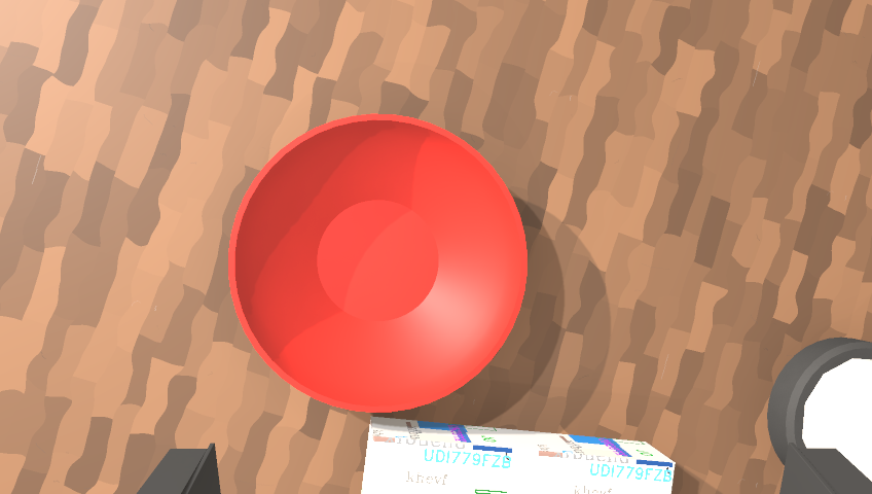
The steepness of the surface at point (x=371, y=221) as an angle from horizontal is 0 degrees.
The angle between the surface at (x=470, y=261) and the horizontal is 38 degrees.
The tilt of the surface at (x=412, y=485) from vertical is 90 degrees.
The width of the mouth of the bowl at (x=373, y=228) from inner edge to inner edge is 138 mm.
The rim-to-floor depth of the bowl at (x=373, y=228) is 35 mm.
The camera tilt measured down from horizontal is 83 degrees.
